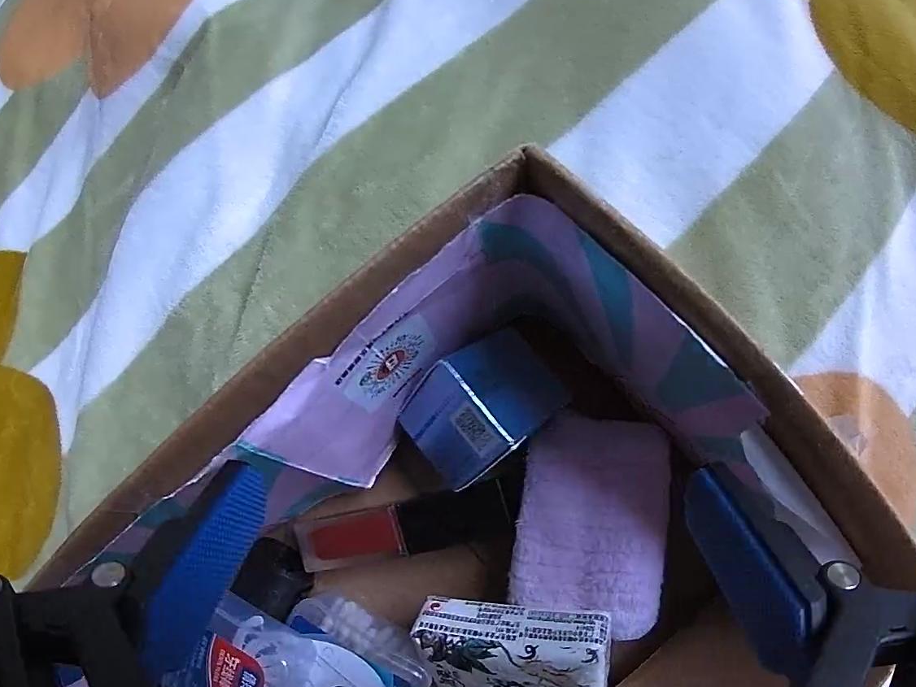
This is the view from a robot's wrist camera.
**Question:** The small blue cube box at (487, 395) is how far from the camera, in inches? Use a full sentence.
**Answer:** The small blue cube box at (487, 395) lies at roughly 6.3 in from the camera.

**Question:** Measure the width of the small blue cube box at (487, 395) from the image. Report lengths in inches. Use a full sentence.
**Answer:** The true width of the small blue cube box at (487, 395) is 1.5 in.

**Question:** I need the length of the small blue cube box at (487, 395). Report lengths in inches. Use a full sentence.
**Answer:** The longest side of the small blue cube box at (487, 395) is approximately 2.0 in.

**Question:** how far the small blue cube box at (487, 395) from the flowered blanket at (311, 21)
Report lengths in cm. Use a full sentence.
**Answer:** distance from the small blue cube box at (487, 395) to the flowered blanket at (311, 21) is roughly 23.3 cm

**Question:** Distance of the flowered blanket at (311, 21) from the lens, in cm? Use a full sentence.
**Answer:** In camera coordinates, the flowered blanket at (311, 21) has a depth of 23.6 cm.

